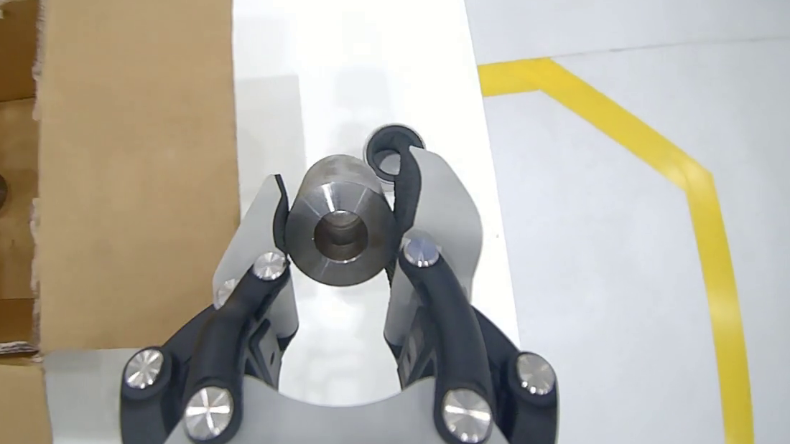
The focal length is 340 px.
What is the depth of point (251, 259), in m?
0.10
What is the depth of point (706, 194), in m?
0.90
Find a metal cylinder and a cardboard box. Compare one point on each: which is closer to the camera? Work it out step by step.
Metal cylinder: at (340, 230), depth ≈ 11.4 cm
Cardboard box: at (95, 90), depth ≈ 19.8 cm
Comparison: 11.4 < 19.8
Answer: metal cylinder
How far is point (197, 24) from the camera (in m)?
0.21
